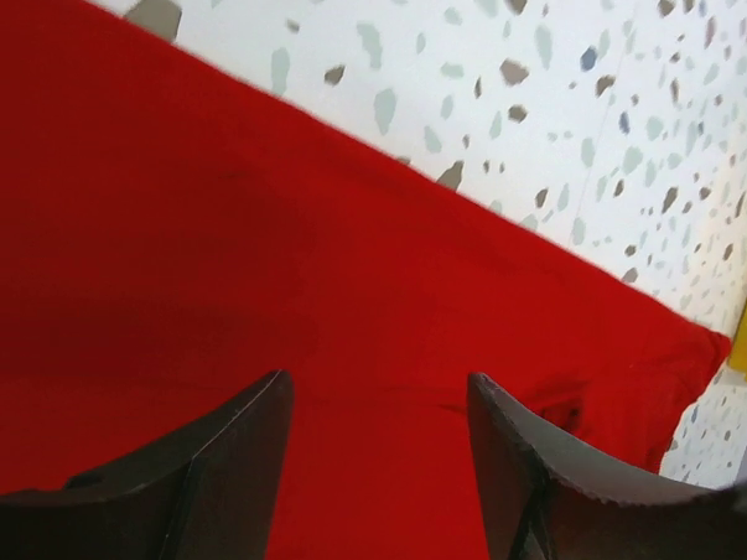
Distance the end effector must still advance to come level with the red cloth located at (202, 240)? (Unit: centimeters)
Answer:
About 5.6 cm, forward only.
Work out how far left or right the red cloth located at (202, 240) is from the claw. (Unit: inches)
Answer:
Something like 2.6 in to the left.
